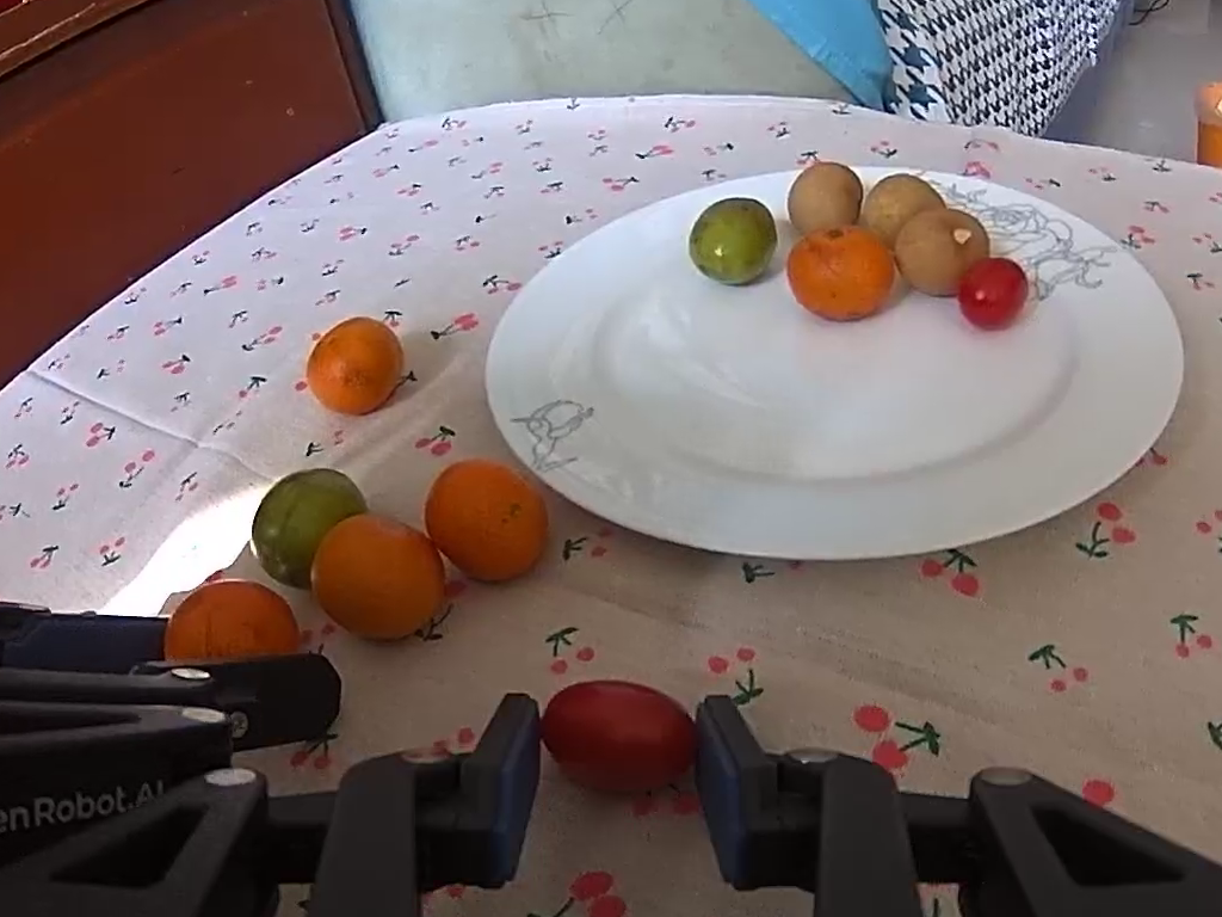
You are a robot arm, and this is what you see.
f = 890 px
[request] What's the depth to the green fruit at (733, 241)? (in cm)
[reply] 27.3 cm
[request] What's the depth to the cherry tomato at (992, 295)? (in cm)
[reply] 23.2 cm
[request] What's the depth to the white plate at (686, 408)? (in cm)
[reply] 24.1 cm
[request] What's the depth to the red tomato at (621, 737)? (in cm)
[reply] 14.1 cm
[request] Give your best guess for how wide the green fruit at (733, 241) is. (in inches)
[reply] 1.1 in
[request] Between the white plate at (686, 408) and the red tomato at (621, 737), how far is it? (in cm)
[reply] 12.1 cm
